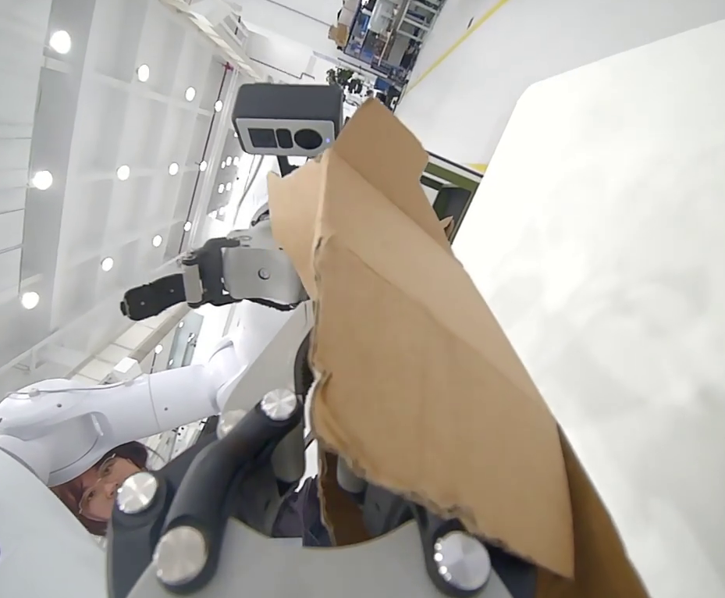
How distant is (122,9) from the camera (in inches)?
153.11

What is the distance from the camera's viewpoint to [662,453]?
244mm

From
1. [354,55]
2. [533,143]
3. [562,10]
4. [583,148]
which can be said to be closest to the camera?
[583,148]

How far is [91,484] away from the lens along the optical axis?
774mm

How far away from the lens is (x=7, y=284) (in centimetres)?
382.7

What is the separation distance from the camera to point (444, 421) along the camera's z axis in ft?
0.230

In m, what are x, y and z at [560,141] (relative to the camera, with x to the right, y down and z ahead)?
(0.243, -0.194, 0.466)

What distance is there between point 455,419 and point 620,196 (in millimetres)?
371

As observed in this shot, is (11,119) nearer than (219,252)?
No

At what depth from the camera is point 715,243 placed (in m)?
0.252

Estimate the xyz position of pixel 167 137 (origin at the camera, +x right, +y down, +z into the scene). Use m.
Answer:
(-3.004, -2.476, 5.409)

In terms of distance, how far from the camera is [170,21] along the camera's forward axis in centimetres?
465.0

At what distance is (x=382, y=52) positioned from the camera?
4.995 m

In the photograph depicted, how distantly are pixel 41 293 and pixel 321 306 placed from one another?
591.3 cm

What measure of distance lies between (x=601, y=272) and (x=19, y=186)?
16.838ft

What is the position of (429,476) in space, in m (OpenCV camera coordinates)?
(0.011, 0.030, 0.064)

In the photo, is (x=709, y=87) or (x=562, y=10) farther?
(x=562, y=10)

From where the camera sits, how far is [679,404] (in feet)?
0.798

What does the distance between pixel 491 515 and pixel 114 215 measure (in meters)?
6.177

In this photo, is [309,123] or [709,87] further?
[709,87]

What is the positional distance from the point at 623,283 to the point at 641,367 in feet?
0.248

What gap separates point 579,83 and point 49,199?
17.692ft

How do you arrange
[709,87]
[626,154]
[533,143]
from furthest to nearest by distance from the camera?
1. [533,143]
2. [626,154]
3. [709,87]
